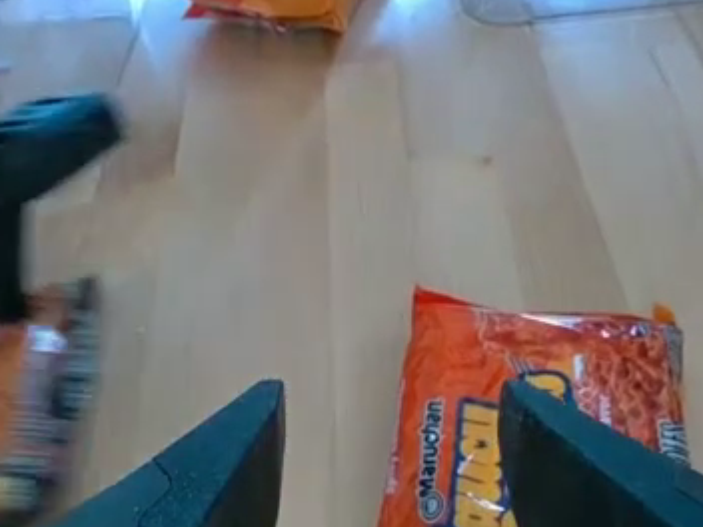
What depth would a depth sensor at the camera report for the orange packet at (x=470, y=494)? A rough figure will do. Spell it out. Twenty-three centimetres.
Which sits in front relative to the camera, the spot at (x=442, y=256) or the spot at (x=60, y=38)? The spot at (x=442, y=256).
Need depth of the spot at (x=326, y=58) from the camera. A rough figure will do. Spell it out. Forty-five centimetres.
I'd like the distance from the camera to the spot at (x=436, y=28). A rough figure will do. Spell it out. Forty-six centimetres.
What's the depth to the spot at (x=104, y=138)? A rough figure will do. Spell it out. Twenty-four centimetres.
